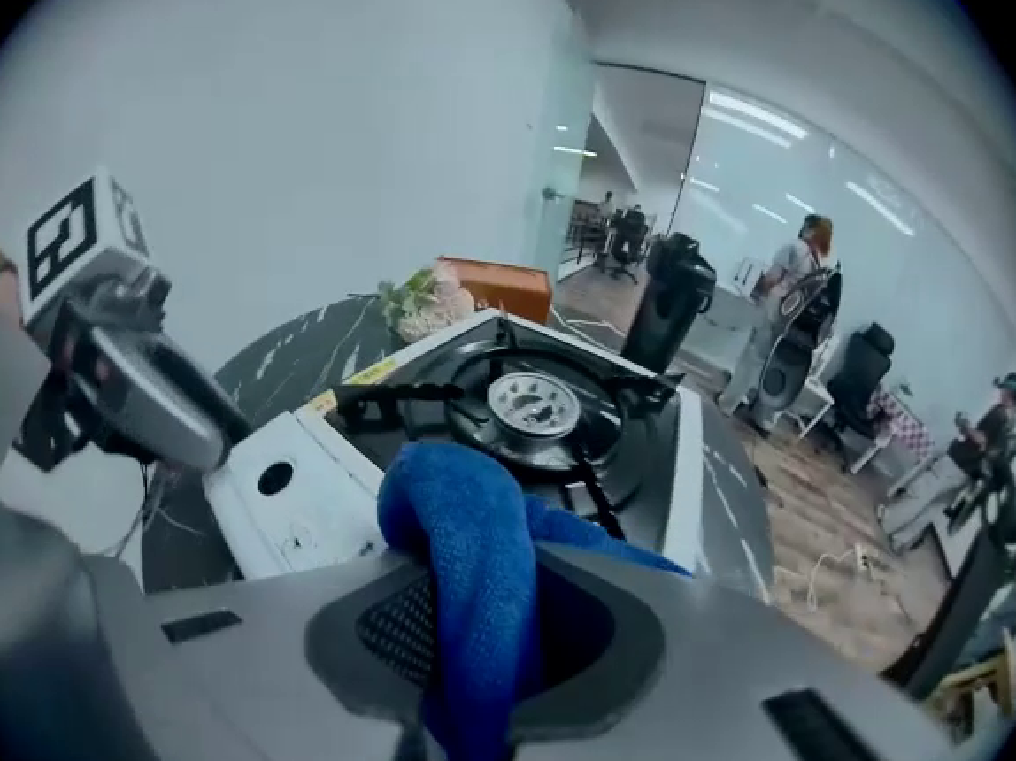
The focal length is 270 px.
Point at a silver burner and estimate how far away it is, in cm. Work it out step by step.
Position in the image: (538, 407)
Edge pixels: (489, 406), (579, 406)
Apparent size = 579 - 489 = 90 px
Physical size ≈ 6.7 cm
Distance from the camera = focal length · physical size / apparent size = 270 · 6.7 / 90 = 20.1 cm
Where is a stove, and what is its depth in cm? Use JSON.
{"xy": [593, 432], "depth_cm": 17.9}
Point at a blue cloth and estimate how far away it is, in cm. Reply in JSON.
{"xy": [452, 505], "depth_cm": 8.5}
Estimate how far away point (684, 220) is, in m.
1.724
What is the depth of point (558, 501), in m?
0.136
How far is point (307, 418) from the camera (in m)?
0.160
